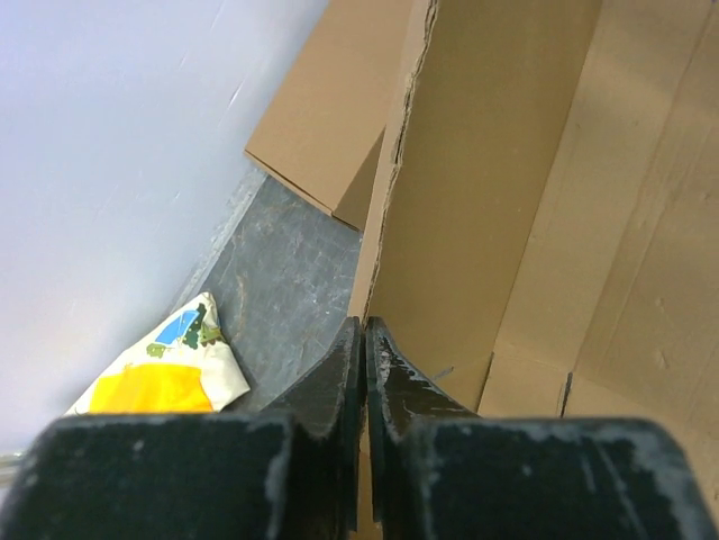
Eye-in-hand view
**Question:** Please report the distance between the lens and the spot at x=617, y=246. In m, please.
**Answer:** 0.309 m

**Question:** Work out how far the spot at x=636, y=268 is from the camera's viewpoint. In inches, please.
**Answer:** 12.0 in

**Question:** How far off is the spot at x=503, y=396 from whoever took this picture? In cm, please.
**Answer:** 34.4 cm

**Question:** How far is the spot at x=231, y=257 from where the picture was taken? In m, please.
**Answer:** 0.599 m

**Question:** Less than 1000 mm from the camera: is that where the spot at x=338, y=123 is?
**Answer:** yes

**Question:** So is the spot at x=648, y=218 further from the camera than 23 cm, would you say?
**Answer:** yes

